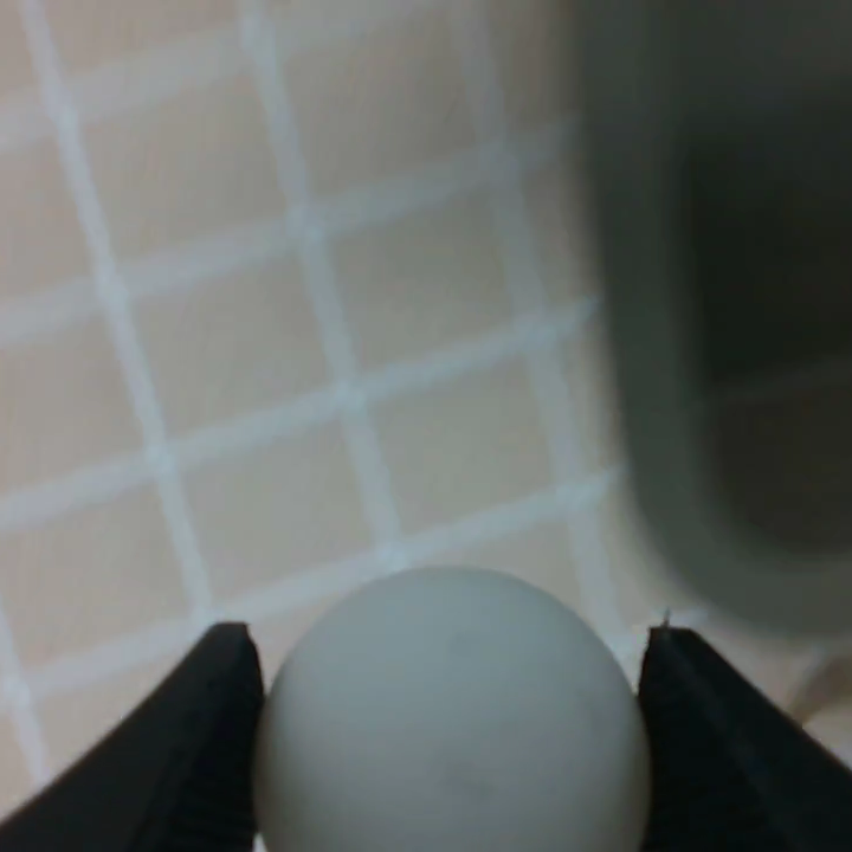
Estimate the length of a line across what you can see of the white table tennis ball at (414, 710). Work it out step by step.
Actual size ≈ 3.7 cm
Edges: (264, 710), (638, 710)
Size in the image = 638 − 264 = 374 px
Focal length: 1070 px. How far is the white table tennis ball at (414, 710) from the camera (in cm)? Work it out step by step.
Depth = focal length × actual size ÷ size in the image = 1070 × 3.7 ÷ 374 = 10.6 cm
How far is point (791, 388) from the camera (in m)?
0.259
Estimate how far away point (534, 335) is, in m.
0.259
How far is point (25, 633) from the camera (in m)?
0.257
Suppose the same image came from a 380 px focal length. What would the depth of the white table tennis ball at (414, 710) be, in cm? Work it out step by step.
Depth = focal length × actual size ÷ size in the image = 380 × 3.7 ÷ 374 = 3.8 cm
